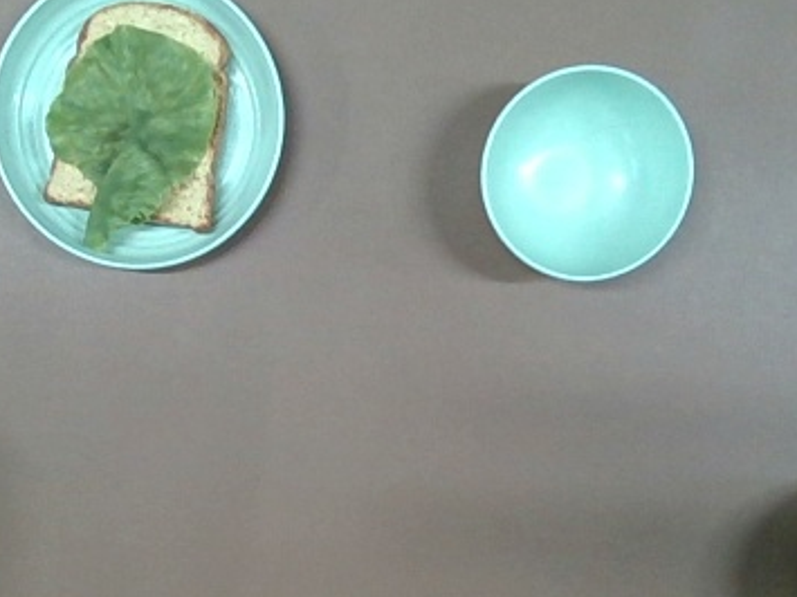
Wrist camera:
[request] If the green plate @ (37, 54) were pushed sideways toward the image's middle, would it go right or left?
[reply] right
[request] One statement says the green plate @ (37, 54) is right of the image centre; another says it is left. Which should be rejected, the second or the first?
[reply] the first
